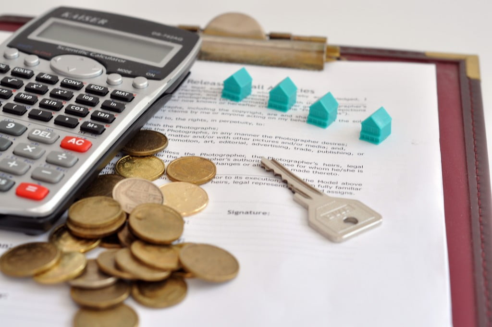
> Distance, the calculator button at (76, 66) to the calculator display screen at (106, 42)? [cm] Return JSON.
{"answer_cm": 2.5}
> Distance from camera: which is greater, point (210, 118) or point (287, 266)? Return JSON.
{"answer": "point (210, 118)"}
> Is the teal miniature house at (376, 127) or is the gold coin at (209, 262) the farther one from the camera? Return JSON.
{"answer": "teal miniature house"}
